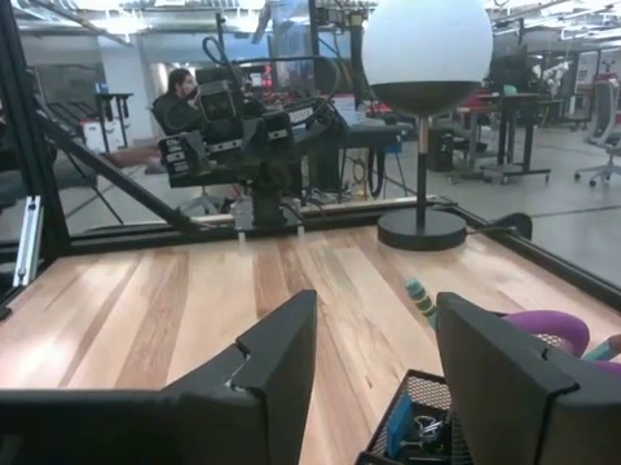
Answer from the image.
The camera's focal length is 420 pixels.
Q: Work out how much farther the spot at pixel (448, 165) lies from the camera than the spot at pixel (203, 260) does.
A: Around 3777 millimetres
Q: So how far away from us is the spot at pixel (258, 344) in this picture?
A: Around 73 millimetres
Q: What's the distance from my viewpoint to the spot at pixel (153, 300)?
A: Around 561 millimetres
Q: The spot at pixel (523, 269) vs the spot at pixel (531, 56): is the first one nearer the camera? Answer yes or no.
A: Yes
